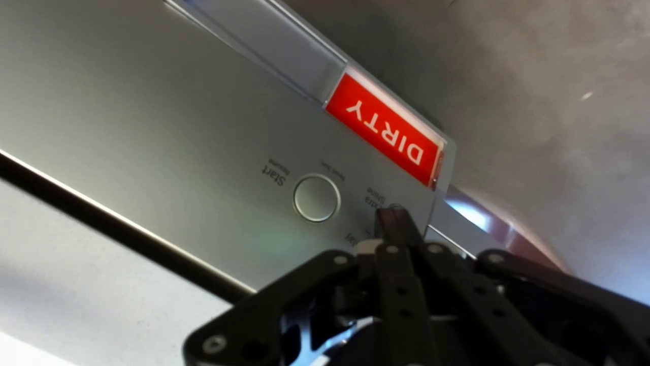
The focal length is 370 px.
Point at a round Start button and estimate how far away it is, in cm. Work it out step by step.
Position in the image: (316, 198)
Endpoints: (303, 177), (329, 218)
Apparent span = √((329 − 303)² + (218 − 177)²) = 49 px
Physical span ≈ 2.2 cm
Depth = focal length × physical span ÷ apparent span = 370 × 2.2 ÷ 49 = 16.6 cm
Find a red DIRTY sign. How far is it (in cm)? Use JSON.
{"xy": [383, 126], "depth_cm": 21.3}
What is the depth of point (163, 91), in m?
0.15
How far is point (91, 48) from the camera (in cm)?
14.7
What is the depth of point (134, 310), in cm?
12.7
